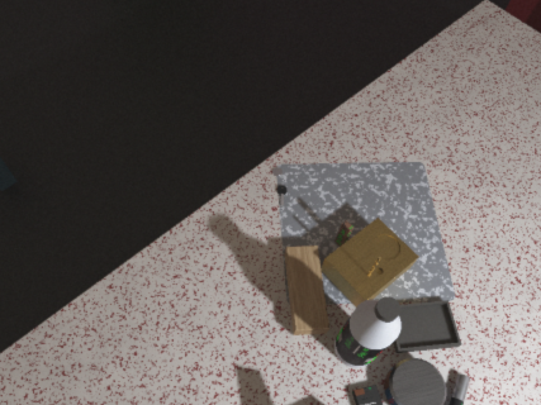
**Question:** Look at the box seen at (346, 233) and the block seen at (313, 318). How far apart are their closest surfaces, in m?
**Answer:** 0.042 m.

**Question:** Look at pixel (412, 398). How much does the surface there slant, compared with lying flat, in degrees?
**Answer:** 0 degrees.

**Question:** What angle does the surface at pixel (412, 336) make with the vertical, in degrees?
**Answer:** 90 degrees.

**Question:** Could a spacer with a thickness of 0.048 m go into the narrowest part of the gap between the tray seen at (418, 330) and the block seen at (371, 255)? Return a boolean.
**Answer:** False

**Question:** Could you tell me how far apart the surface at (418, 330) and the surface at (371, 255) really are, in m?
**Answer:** 0.143 m.

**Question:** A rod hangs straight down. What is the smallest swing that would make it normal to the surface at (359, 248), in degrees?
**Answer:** 0 degrees.

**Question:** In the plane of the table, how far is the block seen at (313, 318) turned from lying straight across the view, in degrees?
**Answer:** 85 degrees.

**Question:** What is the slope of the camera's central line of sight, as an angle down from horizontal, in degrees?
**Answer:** 59 degrees.

